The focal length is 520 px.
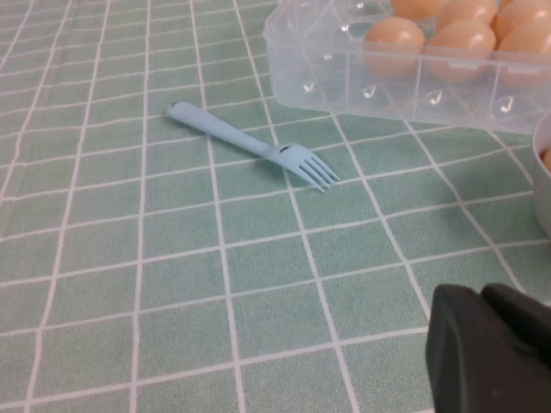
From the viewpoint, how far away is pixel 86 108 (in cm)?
46.2

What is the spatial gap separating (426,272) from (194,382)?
0.433 ft

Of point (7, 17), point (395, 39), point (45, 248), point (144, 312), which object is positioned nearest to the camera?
point (144, 312)

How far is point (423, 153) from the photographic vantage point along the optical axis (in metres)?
0.361

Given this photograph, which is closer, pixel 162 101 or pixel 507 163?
pixel 507 163

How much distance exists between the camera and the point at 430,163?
1.153 ft

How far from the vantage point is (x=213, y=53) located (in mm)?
516

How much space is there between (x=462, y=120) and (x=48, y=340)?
0.964 feet

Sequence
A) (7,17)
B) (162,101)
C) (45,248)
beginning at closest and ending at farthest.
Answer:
(45,248), (162,101), (7,17)

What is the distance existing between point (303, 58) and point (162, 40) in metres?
0.236

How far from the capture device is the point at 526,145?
0.353 m

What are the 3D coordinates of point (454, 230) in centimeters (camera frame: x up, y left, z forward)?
(-1.1, -10.1, 30.1)

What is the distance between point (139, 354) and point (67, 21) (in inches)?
19.88

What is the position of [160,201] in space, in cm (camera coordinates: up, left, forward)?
(0.7, 7.9, 35.4)

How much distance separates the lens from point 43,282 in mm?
308

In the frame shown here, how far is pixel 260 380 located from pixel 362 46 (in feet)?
0.822

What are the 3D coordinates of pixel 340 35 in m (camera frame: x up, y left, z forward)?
(0.168, -0.060, 0.502)

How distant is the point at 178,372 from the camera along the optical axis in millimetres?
251

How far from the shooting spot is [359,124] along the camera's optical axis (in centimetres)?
39.7

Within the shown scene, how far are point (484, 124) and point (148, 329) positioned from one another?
255mm

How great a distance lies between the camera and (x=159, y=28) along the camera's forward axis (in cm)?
57.9

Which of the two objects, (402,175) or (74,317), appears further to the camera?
(402,175)
